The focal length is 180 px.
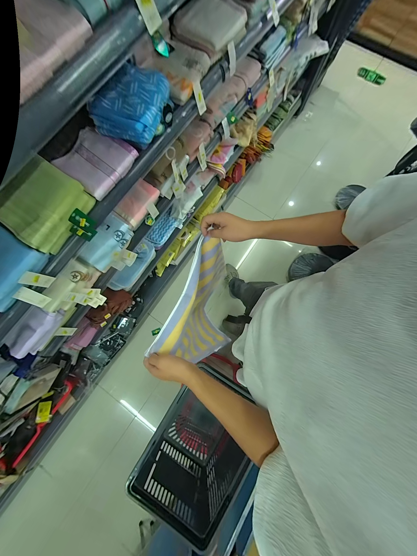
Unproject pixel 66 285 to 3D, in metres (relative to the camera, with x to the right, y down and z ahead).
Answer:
(-0.465, 0.023, 0.604)

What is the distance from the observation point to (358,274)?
9.65 inches

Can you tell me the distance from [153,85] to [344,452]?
82.1 cm

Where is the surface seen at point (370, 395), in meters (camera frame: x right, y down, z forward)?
(0.147, 0.106, 0.167)

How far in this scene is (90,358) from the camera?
1.226 metres

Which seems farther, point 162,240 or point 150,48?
point 162,240

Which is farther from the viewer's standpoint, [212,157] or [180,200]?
[212,157]

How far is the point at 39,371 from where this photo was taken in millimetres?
814

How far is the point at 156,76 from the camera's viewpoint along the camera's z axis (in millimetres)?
516

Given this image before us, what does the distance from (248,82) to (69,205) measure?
1.045m

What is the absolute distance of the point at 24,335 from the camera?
0.609 meters

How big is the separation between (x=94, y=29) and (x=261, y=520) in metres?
0.819

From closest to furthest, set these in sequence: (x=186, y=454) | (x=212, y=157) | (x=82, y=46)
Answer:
(x=82, y=46) → (x=186, y=454) → (x=212, y=157)

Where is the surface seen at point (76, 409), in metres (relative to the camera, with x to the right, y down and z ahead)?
(-0.922, 0.915, 1.284)

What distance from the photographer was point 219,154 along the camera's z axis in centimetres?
113.7

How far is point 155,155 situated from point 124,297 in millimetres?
703

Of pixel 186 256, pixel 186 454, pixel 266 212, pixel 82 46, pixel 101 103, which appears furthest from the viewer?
pixel 266 212

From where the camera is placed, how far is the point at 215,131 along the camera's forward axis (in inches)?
34.71

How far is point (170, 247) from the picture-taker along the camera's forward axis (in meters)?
1.339

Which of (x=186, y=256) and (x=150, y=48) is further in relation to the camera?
(x=186, y=256)

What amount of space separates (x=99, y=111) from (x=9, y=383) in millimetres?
1036

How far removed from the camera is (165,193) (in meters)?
0.787

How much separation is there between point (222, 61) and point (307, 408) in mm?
990
